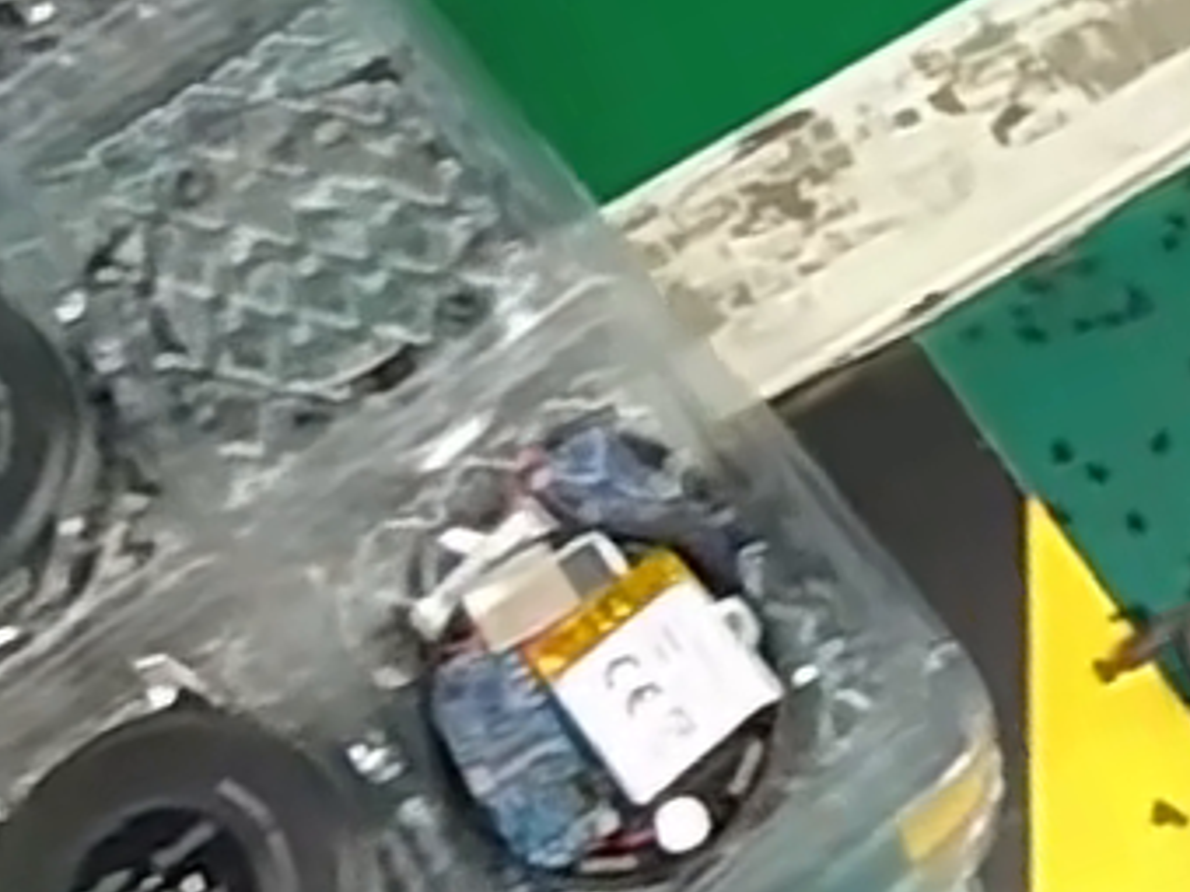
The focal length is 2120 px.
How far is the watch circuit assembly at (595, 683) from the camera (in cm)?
25.9
